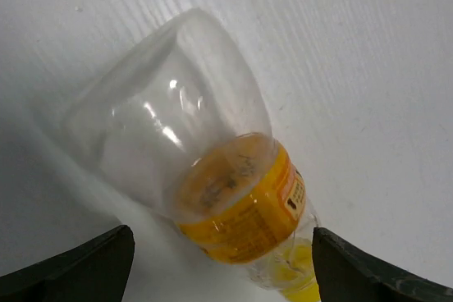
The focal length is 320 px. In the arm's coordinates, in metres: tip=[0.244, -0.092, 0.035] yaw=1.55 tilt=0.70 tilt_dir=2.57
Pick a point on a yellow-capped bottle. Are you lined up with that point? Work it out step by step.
Yellow-capped bottle: pixel (174, 128)
Going straight down, the gripper lands at: (221, 233)
Gap right in the picture ≈ -0.015 m
Gap up in the picture ≈ 0.047 m
Picture right, in the arm's axes = (cos(yaw), sin(yaw)) = (cos(1.55), sin(1.55)) = (0.021, 1.000)
Picture up, in the arm's axes = (-sin(yaw), cos(yaw)) = (-1.000, 0.021)
Move = gap right × picture right + gap up × picture up = -0.015 × (0.021, 1.000) + 0.047 × (-1.000, 0.021) = (-0.047, -0.014) m
New position = tip + move = (0.244, -0.092) + (-0.047, -0.014) = (0.197, -0.106) m
Length of the move = √((-0.047)² + (-0.014)²) = 0.049 m
Lined up (within 0.02 m)? 0.049 ≥ 0.02, so no
